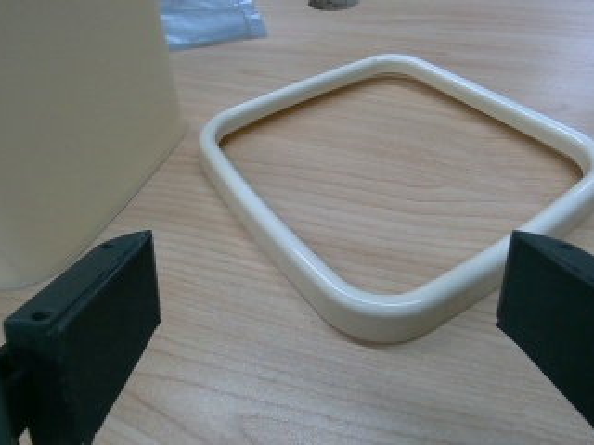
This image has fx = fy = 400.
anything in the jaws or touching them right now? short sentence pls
The gripper is open and doesn't appear to be holding anything.
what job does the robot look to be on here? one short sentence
It looks set to pick up the cream rounded-square ring, possibly to fit it on the cream container.
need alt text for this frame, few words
Open gripper above cream ring on wood-grain table
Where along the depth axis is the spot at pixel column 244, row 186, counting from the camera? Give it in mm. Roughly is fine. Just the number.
184
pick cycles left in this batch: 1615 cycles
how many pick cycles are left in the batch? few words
1615 cycles
